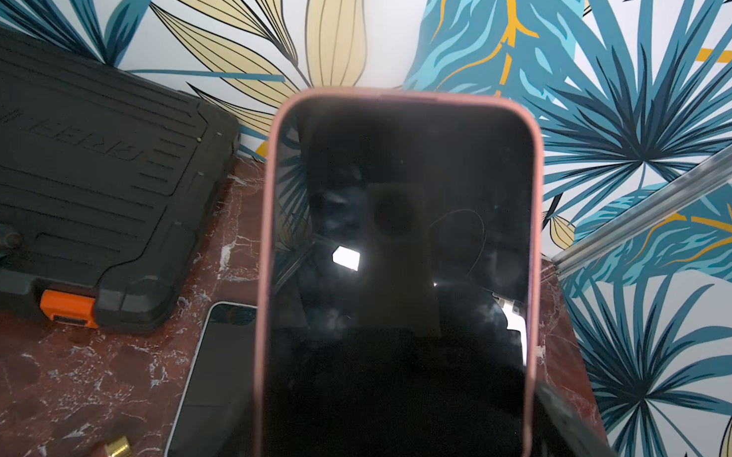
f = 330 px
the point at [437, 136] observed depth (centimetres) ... 9.0
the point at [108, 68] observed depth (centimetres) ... 42.3
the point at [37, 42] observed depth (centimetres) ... 40.2
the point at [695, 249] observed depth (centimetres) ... 53.3
